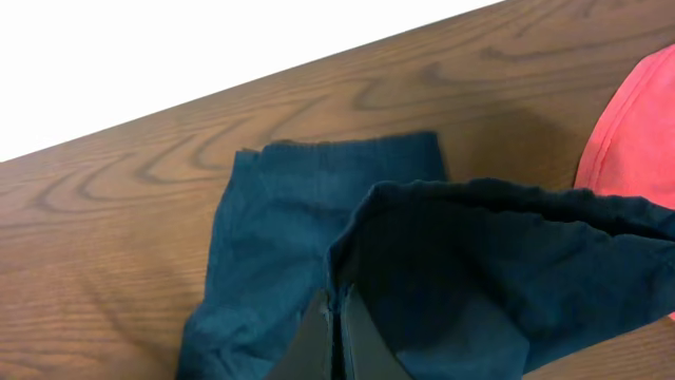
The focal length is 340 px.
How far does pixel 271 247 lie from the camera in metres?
0.403

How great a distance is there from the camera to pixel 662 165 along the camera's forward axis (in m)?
0.316

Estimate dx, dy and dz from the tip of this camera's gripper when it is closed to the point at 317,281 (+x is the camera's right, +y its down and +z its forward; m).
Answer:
(-0.018, 0.065, 0.275)

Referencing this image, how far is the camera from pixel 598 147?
0.338 metres

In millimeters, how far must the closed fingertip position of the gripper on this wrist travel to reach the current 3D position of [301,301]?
289

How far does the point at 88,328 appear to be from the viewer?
17.20 inches

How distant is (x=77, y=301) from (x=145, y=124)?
26.9 cm

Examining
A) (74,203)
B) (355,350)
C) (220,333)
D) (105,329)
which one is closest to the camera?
(355,350)

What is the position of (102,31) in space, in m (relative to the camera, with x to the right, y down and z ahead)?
(-0.266, -0.181, 0.389)

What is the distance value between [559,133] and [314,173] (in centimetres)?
27.2

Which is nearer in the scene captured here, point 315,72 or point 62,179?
point 315,72

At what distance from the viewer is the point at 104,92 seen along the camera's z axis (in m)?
0.479

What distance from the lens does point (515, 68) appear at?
0.397 m

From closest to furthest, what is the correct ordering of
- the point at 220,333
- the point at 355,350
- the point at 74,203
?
the point at 355,350
the point at 220,333
the point at 74,203

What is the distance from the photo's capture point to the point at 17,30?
0.376 m

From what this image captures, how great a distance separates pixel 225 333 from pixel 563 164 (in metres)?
0.405

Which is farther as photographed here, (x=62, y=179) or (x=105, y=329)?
(x=62, y=179)

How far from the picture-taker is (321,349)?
0.061 metres

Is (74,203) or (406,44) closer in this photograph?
(406,44)

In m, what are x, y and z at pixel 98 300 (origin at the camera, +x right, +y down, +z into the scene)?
(-0.311, 0.147, 0.447)

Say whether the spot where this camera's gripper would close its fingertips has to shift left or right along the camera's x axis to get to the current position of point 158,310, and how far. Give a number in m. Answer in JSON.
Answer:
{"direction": "left", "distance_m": 0.216}

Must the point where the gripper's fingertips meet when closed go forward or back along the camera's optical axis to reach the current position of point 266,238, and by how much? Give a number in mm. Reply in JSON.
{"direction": "forward", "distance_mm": 314}

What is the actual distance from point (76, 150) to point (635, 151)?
75.0 cm

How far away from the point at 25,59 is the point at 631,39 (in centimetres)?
70.0

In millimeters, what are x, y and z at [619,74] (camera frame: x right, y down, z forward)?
(305, -122, 362)

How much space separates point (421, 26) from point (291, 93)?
194mm

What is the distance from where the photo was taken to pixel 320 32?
435 mm
